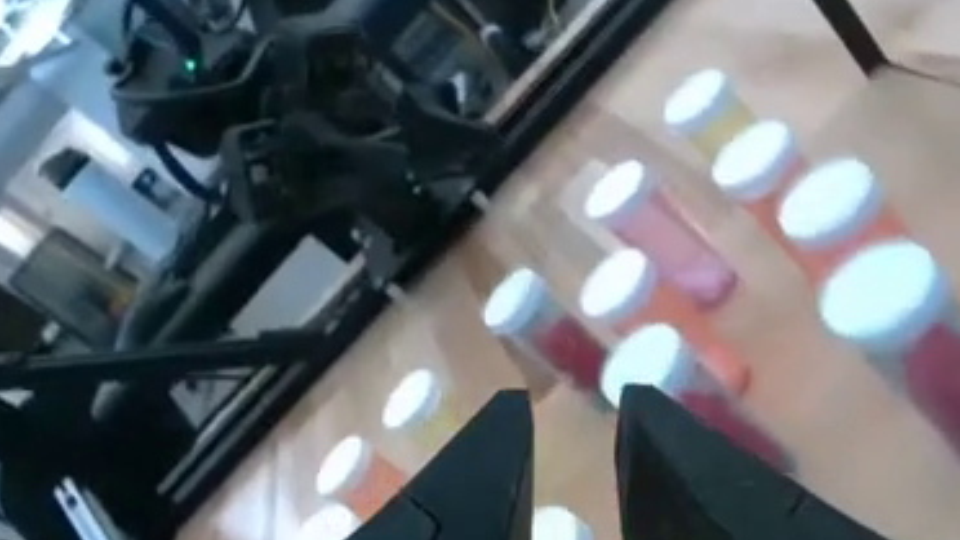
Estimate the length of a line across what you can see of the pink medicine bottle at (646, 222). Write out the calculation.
Physical size ≈ 6.8 cm
Opposite edges: (601, 177), (722, 298)
Size in pixels = √((722 - 601)² + (298 - 177)²) = 171 px
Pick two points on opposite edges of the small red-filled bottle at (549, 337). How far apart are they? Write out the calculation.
Physical size ≈ 5.7 cm
Opposite edges: (498, 286), (598, 387)
Size in pixels = √((598 - 498)² + (387 - 286)²) = 142 px
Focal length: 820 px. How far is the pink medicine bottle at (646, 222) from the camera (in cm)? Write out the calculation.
Depth = focal length · physical size / size in pixels = 820 · 6.8 / 171 = 32.6 cm
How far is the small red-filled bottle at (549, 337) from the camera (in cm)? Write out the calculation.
Depth = focal length · physical size / size in pixels = 820 · 5.7 / 142 = 32.9 cm
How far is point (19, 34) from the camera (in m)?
4.01
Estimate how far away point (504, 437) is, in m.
0.09
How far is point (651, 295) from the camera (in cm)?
25.5
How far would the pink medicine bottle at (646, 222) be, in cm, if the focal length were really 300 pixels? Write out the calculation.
Depth = focal length · physical size / size in pixels = 300 · 6.8 / 171 = 11.9 cm
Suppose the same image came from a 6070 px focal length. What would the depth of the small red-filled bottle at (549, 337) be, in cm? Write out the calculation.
Depth = focal length · physical size / size in pixels = 6070 · 5.7 / 142 = 243.7 cm
